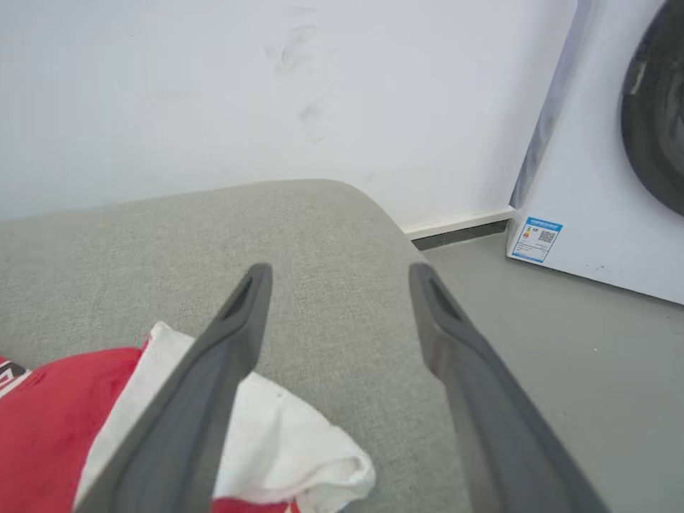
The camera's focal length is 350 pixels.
range to the rumpled white sleeve at x=296, y=442 (cm) = 17.4
the white washing machine at x=603, y=228 / the rumpled white sleeve at x=296, y=442 distance (cm) = 83.5
the white washing machine at x=603, y=228 or the surface at x=368, y=93 farther away = white washing machine at x=603, y=228
the surface at x=330, y=49 / the surface at x=368, y=93 distance (cm) = 9.8
distance the surface at x=300, y=371 to the surface at x=501, y=26 (cm) = 68.3
the surface at x=361, y=414 depth value (cm) = 20.4
